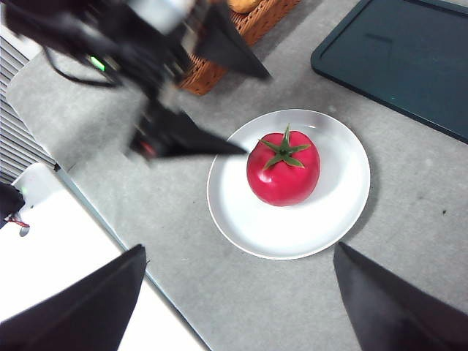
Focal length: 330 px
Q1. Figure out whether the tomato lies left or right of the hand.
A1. right

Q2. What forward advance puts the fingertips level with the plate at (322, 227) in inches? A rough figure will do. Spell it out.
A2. eight inches

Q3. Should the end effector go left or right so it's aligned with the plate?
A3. right

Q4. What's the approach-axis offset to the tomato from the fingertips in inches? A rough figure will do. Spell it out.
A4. eight inches

